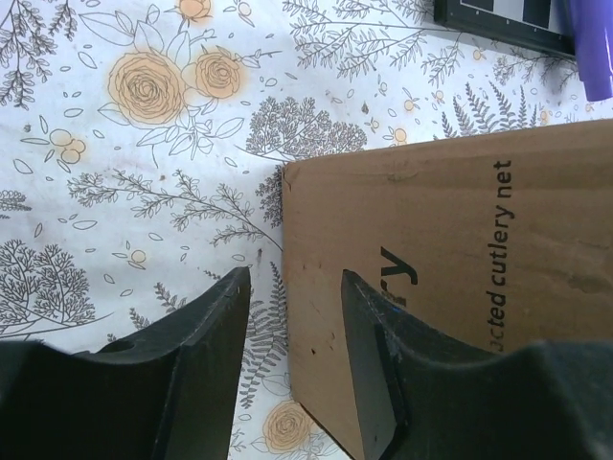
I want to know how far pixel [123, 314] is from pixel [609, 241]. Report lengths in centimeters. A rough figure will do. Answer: Pixel [609, 241] lies at a distance from pixel [123, 314] of about 22 cm.
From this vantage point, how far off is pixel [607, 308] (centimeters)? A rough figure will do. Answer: The distance from the camera to pixel [607, 308] is 9 cm.
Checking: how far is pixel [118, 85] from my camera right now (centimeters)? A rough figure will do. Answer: Seen from the camera, pixel [118, 85] lies at a depth of 20 cm.
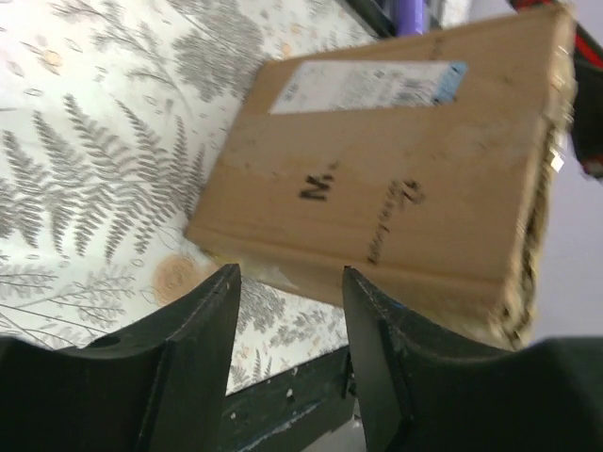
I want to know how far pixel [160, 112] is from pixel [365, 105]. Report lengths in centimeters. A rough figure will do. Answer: Pixel [365, 105] lies at a distance from pixel [160, 112] of about 14 cm.
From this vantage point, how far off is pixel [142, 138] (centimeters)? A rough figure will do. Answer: The distance from the camera to pixel [142, 138] is 24 cm.
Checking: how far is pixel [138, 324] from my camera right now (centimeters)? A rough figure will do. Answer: Seen from the camera, pixel [138, 324] lies at a depth of 9 cm.
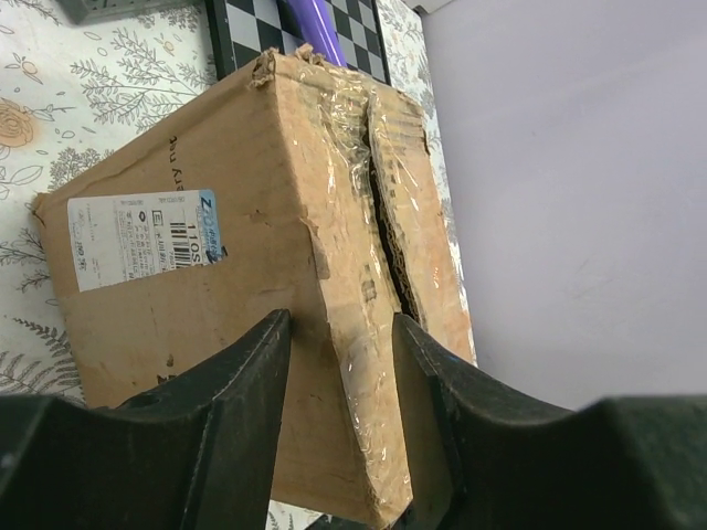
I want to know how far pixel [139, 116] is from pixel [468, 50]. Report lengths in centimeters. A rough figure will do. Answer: Pixel [468, 50] lies at a distance from pixel [139, 116] of about 70 cm.
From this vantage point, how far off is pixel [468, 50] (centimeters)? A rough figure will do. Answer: The distance from the camera to pixel [468, 50] is 82 cm.
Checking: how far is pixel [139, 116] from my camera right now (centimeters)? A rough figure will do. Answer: Seen from the camera, pixel [139, 116] lies at a depth of 33 cm.
